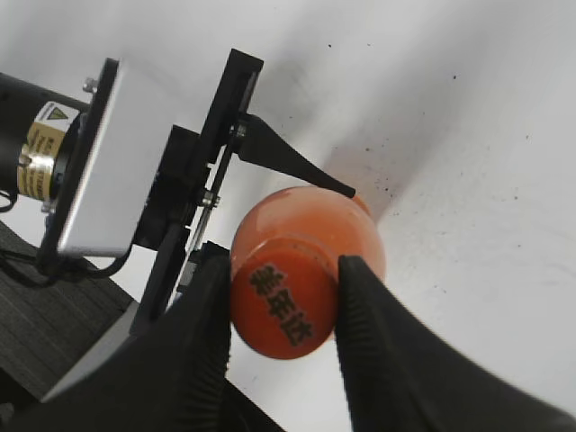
- distant one of the spot at pixel <549, 61>, the orange cap at <286, 305>: The spot at pixel <549, 61>
- the spot at pixel <71, 27> depth value: 38 cm
- the spot at pixel <557, 165> camera range: 33 cm
- more remote of the spot at pixel <240, 381> and the spot at pixel <531, 70>: The spot at pixel <240, 381>
- the spot at pixel <511, 232> range from camera: 33 cm
- the spot at pixel <316, 119> distance to camera: 35 cm
